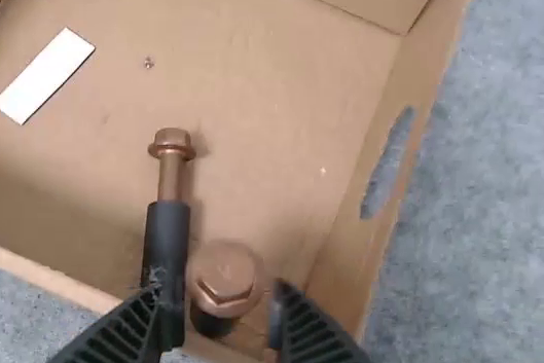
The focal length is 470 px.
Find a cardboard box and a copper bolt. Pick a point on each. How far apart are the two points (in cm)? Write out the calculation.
Cardboard box: pixel (289, 87), depth: about 22.5 cm
Copper bolt: pixel (172, 148), depth: about 19.6 cm
Gap in the image plane: about 6.3 cm
Depth gap = 22.5 - 19.6 = 2.9 cm
Distance = sqrt(gap in the image plane^2 + depth gap^2) = sqrt(6.3^2 + 2.9^2) = 6.9 cm
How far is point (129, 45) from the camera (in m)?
0.223
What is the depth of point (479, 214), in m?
0.216
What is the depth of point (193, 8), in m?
0.232
